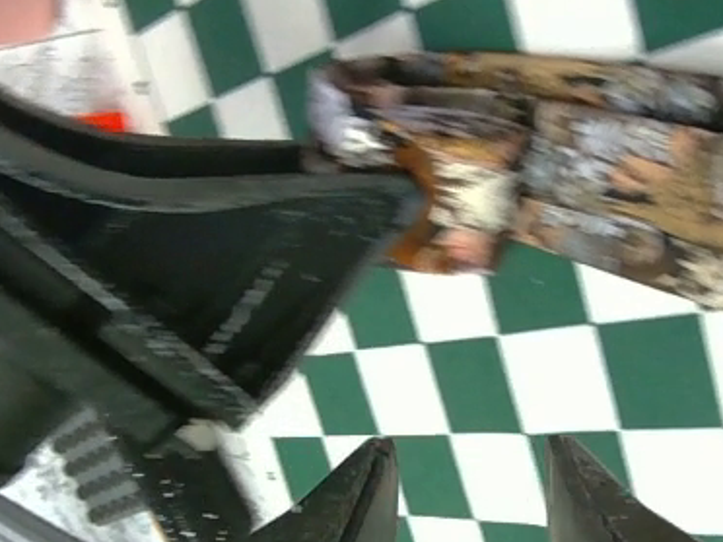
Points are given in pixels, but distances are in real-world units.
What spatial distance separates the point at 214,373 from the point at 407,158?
80mm

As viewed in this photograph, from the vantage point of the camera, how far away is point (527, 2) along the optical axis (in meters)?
0.250

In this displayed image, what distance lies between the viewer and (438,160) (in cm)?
24.3

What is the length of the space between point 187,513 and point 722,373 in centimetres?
27.7

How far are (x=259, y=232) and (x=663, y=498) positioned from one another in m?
0.153

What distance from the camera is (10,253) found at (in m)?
0.200

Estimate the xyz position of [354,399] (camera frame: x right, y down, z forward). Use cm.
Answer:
(-0.2, 5.4, 34.9)

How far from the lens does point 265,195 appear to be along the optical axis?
0.735 ft

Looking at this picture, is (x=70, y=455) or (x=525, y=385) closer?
(x=525, y=385)

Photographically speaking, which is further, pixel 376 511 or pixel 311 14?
pixel 311 14

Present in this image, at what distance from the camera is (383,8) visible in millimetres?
287

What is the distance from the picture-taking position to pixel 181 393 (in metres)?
0.223

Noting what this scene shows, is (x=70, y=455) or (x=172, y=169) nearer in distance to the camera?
(x=172, y=169)

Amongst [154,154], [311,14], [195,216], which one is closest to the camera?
[195,216]

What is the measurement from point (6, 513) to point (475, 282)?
52.3cm

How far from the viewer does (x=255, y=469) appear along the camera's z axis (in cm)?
41.4

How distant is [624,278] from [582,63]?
0.063 metres

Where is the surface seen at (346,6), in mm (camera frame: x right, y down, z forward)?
(-4, -89, 297)

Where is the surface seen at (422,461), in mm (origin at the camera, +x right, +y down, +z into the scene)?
(25, 77, 333)

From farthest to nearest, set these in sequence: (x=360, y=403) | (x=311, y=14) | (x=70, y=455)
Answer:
(x=70, y=455), (x=360, y=403), (x=311, y=14)

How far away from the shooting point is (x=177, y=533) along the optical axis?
1.378 feet

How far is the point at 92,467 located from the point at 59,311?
0.325 meters

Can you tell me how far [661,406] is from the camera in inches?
9.92
